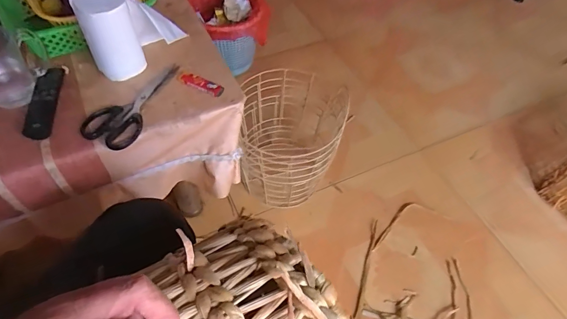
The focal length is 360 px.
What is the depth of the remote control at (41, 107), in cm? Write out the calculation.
Edges: (51, 67), (34, 140)
Real size across the line of sight ≈ 11.6 cm
Size in the image = √((51 − 34)² + (140 − 67)²) = 75 px
Distance from the camera = focal length × real size ÷ size in the image = 360 × 11.6 ÷ 75 = 55.7 cm
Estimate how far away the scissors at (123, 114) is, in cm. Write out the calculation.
Edges: (79, 129), (179, 69)
Real size across the line of sight ≈ 18.7 cm
Size in the image = √((179 − 79)² + (129 − 69)²) = 117 px
Distance from the camera = focal length × real size ÷ size in the image = 360 × 18.7 ÷ 117 = 57.5 cm
